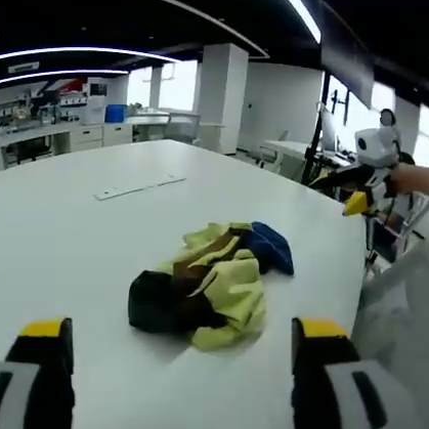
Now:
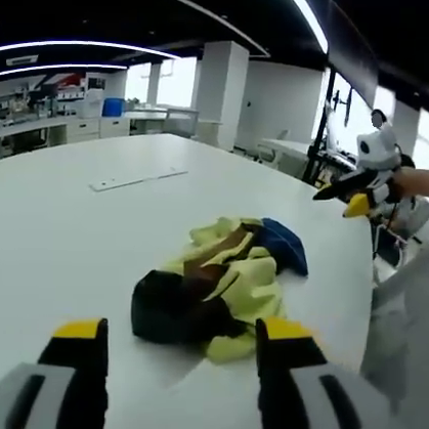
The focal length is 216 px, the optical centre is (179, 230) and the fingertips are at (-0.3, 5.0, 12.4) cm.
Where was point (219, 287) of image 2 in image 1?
[202, 284]
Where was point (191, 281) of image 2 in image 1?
[179, 279]
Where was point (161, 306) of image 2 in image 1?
[153, 301]
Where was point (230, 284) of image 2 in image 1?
[211, 282]
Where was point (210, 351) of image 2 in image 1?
[195, 340]
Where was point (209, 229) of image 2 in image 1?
[200, 234]
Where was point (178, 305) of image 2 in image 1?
[167, 301]
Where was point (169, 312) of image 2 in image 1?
[159, 306]
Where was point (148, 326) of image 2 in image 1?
[143, 318]
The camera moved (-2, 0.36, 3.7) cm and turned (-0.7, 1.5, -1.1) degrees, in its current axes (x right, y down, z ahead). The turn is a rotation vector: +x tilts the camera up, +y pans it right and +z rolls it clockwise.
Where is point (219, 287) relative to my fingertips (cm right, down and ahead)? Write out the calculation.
Match in image 1: (202, 284)
Lens distortion: small
Without the rotation = (202, 284) rotated by (0.7, -1.5, 1.1) degrees = (195, 281)
Parallax in x = 195 − 219 = -24 px
Pixels from centre = 195 − 179 = 16 px
Depth = (focal length × move right − pixels from centre × move ahead) ÷ parallax = (216 × (-2) − 16 × 3.7) ÷ (-24) = (-432 − 59.2) ÷ (-24) = -491.2 ÷ (-24) = 20.5 cm
Right of the camera = (x − centre x) × depth ÷ focal length = (219 − 179) × 20.5 ÷ 216 = 3.8 cm
Down from the camera = (y − centre y) × depth ÷ focal length = (287 − 230) × 20.5 ÷ 216 = 5.4 cm
Offset = (right, down, depth) − fingertips = (3.8, 5.4, 20.5) − (-0.3, 5.0, 12.4) = (4.1, 0.4, 8.1) cm
Between the fingers? no
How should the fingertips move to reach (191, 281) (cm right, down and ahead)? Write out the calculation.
Match in image 1: (179, 279)
Lens distortion: small
Without the rotation = (179, 279) rotated by (0.7, -1.5, 1.1) degrees = (172, 276)
Parallax in x = 172 − 191 = -19 px
Pixels from centre = 172 − 179 = -7 px
Depth = (focal length × move right − pixels from centre × move ahead) ÷ parallax = (216 × (-2) − (-7) × 3.7) ÷ (-19) = (-432 − (-25.9)) ÷ (-19) = -406.1 ÷ (-19) = 21.4 cm
Right of the camera = (x − centre x) × depth ÷ focal length = (191 − 179) × 21.4 ÷ 216 = 1.2 cm
Down from the camera = (y − centre y) × depth ÷ focal length = (281 − 230) × 21.4 ÷ 216 = 5.1 cm
Offset = (right, down, depth) − fingertips = (1.2, 5.1, 21.4) − (-0.3, 5.0, 12.4) = (1.5, 0.1, 9.0) cm
Between the fingers? no
